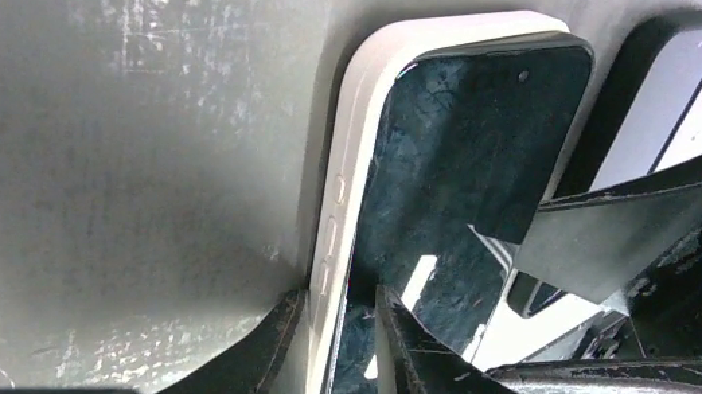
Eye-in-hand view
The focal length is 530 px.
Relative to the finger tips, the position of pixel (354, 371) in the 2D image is lower.
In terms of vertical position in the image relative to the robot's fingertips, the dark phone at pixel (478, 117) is further up.
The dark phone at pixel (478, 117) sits 6.2 cm from the gripper's fingertips.
